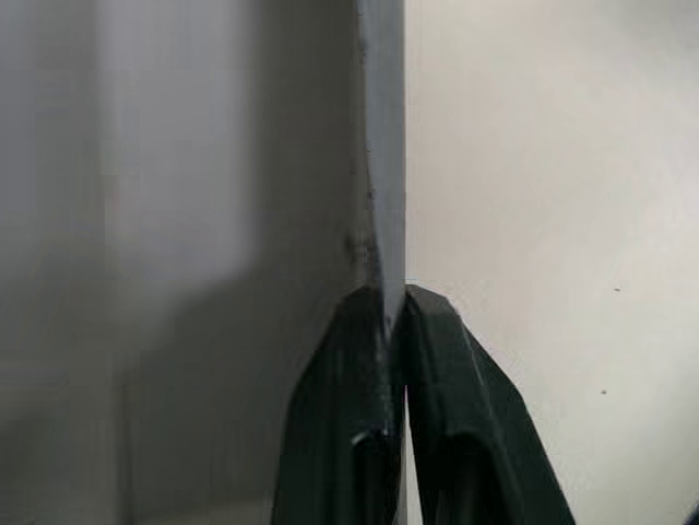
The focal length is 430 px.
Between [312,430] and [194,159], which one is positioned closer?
[312,430]

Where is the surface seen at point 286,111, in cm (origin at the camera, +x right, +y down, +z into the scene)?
(-1.6, -3.8, 10.8)

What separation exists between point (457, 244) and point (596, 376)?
61 millimetres

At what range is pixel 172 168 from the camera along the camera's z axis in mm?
104

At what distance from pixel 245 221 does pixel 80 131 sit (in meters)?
0.04

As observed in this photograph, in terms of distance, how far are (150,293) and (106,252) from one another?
1.4 cm

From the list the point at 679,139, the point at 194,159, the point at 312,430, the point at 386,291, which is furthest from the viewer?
the point at 679,139

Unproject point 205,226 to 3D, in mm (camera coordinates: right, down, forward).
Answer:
(-35, -9, 105)

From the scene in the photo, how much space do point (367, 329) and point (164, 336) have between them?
2.04 inches

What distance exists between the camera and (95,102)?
0.328ft

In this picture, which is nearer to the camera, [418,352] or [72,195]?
[418,352]

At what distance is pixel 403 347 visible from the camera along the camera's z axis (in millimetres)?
79

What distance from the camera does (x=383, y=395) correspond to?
0.208ft

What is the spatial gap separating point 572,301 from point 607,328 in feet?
0.05

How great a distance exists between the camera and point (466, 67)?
0.12 metres

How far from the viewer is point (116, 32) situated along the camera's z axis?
0.332ft

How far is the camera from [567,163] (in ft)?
0.42

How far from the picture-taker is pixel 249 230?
106 mm

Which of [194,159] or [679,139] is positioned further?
[679,139]

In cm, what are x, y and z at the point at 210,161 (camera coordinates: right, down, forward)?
(-3.4, -2.5, 10.5)

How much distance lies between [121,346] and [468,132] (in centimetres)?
10.4

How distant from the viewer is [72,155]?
0.10 m

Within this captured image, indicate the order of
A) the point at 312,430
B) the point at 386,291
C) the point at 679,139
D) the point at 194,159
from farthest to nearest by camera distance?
the point at 679,139, the point at 194,159, the point at 386,291, the point at 312,430
